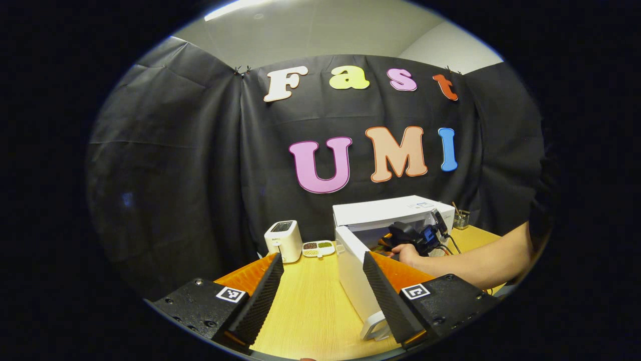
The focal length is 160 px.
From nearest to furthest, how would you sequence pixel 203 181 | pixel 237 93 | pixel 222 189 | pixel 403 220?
pixel 403 220
pixel 203 181
pixel 222 189
pixel 237 93

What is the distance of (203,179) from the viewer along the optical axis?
0.549 meters

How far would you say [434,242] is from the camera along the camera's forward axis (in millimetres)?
295

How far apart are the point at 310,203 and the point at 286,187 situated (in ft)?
0.514

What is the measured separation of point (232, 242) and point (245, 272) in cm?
70.0

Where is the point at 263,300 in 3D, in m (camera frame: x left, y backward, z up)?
(0.038, -0.076, -0.090)

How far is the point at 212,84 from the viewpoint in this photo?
0.549 meters

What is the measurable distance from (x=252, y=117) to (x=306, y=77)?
41.9 centimetres

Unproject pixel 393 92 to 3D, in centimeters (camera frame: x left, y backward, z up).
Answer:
(-42.3, -71.4, 60.0)

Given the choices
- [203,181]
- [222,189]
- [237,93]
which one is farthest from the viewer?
[237,93]

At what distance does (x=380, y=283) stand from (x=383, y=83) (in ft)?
3.377

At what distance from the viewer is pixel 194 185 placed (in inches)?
19.82

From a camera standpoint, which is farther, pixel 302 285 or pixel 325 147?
pixel 325 147

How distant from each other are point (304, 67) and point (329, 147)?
63.0 centimetres

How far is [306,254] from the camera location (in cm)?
65.3

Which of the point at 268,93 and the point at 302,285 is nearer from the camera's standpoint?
the point at 302,285

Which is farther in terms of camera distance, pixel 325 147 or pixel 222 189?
pixel 325 147

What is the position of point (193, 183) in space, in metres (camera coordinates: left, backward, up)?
(0.513, -0.497, 0.003)

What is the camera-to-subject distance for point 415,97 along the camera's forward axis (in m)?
0.702

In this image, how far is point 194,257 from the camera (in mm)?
423

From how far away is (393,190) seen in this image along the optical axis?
0.761 metres

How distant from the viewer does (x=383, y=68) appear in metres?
0.705

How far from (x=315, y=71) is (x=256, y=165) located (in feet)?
2.369
